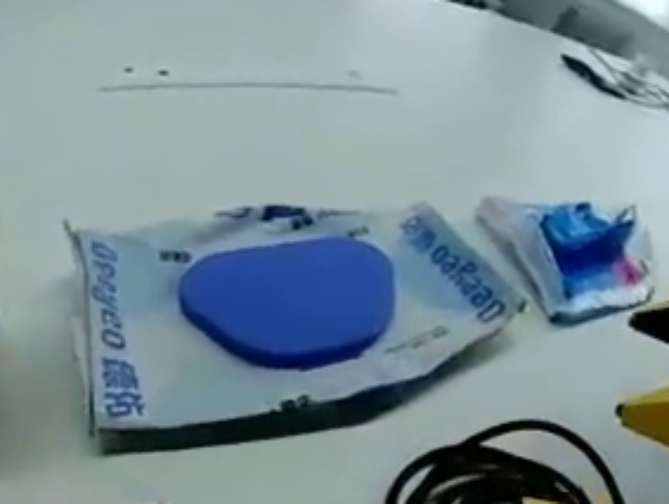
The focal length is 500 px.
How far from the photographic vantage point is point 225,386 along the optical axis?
0.196 meters

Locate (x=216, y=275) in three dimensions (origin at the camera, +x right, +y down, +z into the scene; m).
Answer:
(-0.056, 0.011, 0.234)

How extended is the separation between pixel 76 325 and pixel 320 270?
122 mm

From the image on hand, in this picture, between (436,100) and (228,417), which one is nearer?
(228,417)

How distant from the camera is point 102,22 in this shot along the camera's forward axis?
520 mm

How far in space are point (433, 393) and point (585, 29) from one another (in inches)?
91.20

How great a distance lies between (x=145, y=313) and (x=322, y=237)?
0.107 meters

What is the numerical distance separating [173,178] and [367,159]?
147 mm

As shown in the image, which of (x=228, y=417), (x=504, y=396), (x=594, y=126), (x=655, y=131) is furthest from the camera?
(x=655, y=131)

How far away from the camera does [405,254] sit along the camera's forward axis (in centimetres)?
28.6

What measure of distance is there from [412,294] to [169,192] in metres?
0.158

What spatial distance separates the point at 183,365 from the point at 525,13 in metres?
2.162

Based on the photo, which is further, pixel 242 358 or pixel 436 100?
pixel 436 100

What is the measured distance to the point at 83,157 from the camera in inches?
12.04

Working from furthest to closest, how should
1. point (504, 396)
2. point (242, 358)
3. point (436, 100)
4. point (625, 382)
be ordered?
point (436, 100) → point (625, 382) → point (504, 396) → point (242, 358)

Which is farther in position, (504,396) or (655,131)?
(655,131)

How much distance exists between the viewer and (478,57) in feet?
2.366

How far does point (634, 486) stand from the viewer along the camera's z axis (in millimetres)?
206

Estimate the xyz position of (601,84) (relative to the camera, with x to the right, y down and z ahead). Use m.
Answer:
(0.535, -0.349, 0.867)

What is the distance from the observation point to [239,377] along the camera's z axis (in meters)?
0.202

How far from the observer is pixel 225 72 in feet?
1.485

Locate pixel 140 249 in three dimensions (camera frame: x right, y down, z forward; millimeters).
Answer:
(-95, -2, 233)

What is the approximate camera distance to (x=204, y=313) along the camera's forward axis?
0.706ft
